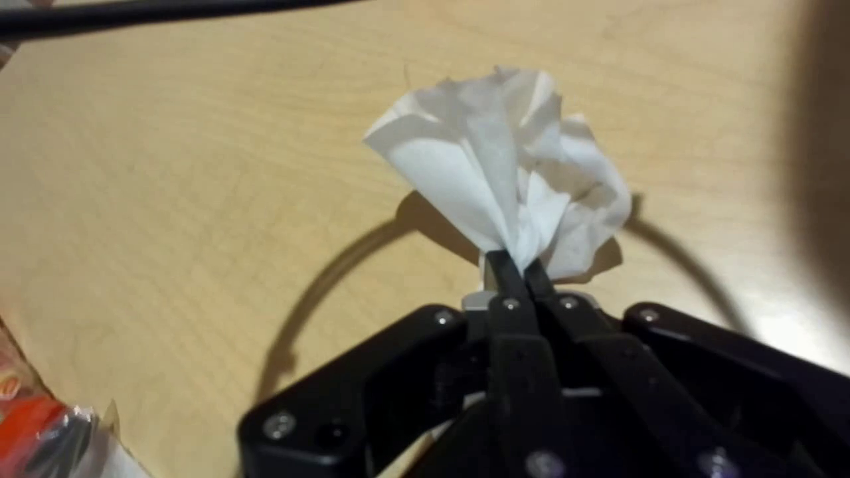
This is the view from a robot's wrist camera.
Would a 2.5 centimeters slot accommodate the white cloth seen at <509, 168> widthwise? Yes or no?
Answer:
no
